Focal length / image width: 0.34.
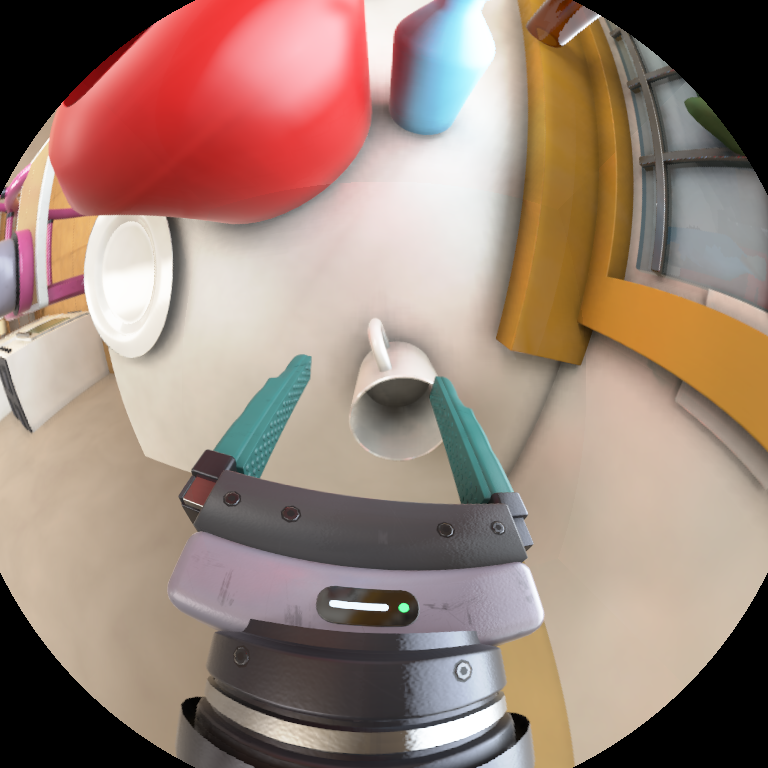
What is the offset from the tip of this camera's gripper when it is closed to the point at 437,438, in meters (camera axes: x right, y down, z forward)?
(0.058, 0.055, 0.065)

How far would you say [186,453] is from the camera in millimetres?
367

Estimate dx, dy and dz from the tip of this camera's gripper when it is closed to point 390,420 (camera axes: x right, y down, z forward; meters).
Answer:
(0.015, 0.046, 0.121)

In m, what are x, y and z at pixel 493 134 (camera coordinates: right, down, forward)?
(0.121, -0.275, 0.169)

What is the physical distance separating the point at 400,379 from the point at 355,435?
101 mm

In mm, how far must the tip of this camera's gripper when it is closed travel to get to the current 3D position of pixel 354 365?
131

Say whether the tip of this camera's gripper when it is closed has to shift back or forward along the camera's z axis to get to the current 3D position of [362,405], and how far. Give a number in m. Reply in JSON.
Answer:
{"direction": "forward", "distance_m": 0.105}

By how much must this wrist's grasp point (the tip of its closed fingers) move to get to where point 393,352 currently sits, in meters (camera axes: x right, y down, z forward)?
(0.017, -0.026, 0.077)

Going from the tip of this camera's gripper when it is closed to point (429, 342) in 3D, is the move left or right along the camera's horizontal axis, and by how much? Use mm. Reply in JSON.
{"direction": "right", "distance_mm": 59}

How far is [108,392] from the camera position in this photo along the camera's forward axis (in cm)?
106.5

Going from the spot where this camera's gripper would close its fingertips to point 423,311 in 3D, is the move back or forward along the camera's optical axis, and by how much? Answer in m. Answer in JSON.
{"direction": "forward", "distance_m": 0.100}

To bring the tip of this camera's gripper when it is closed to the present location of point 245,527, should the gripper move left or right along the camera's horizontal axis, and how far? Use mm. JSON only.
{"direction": "left", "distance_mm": 23}

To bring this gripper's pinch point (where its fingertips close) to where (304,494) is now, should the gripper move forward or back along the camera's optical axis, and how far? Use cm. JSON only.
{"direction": "back", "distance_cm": 11.1}

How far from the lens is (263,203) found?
0.526 ft

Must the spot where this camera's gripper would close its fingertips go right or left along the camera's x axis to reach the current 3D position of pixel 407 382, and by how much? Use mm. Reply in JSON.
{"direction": "right", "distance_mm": 35}

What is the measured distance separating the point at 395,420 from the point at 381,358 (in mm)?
109

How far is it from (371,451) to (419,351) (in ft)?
0.38

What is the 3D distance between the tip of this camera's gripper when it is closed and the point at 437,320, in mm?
140

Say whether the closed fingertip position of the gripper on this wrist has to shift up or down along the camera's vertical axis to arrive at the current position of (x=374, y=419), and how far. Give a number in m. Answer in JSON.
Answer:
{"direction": "down", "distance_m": 0.043}

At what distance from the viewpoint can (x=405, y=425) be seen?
280 mm
